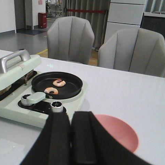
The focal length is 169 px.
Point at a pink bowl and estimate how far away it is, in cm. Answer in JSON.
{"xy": [119, 134], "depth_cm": 41.9}
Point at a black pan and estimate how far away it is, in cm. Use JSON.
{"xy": [69, 87], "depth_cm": 56.5}
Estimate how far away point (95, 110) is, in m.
0.55
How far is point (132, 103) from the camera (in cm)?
60.2
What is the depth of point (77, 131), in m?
0.09
